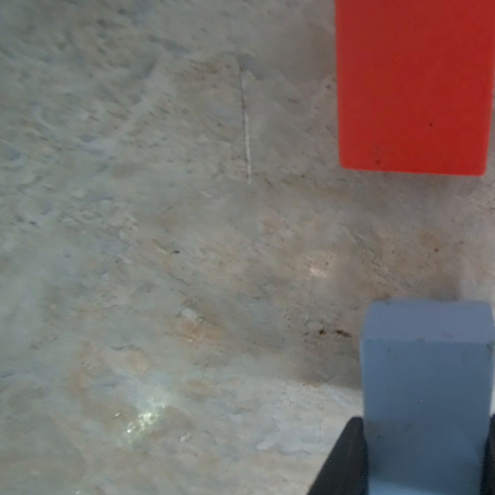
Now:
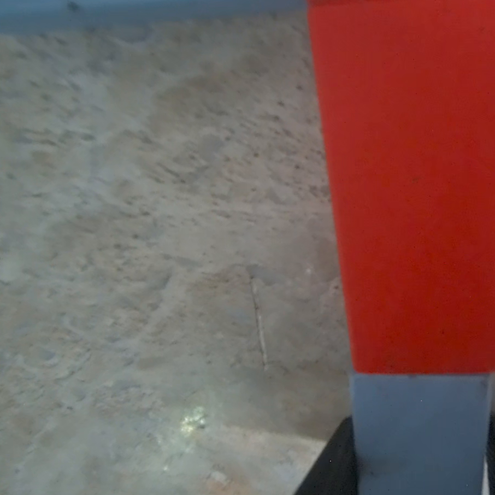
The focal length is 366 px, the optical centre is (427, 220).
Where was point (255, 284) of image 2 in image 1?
[245, 78]
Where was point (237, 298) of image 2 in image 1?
[226, 93]
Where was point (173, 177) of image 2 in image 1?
out of view
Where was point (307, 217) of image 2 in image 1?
[304, 0]
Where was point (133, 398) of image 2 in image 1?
[104, 214]
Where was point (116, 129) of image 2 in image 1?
out of view
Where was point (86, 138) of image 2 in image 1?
out of view
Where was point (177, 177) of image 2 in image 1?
out of view
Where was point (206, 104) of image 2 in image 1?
out of view
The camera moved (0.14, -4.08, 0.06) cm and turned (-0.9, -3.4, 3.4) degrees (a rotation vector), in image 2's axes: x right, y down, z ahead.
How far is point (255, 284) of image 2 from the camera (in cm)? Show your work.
Same point in image 1: (245, 78)
Lens distortion: small, but non-square pixels can throw off triangulation
Depth ≈ 8.0 cm
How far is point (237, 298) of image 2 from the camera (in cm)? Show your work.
Same point in image 1: (226, 93)
Lens distortion: small, but non-square pixels can throw off triangulation
Depth ≈ 8.1 cm
